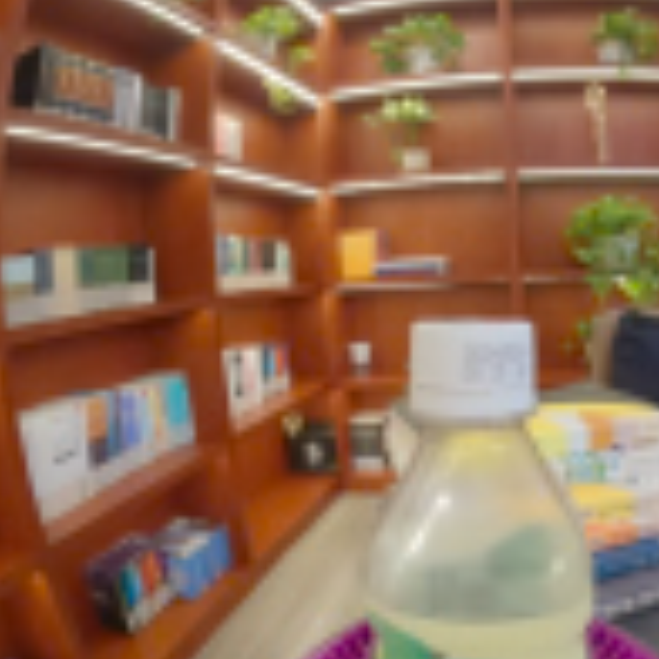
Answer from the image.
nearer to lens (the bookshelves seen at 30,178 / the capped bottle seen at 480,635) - The capped bottle
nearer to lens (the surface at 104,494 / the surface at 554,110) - The surface at 104,494
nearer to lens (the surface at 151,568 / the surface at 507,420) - The surface at 507,420
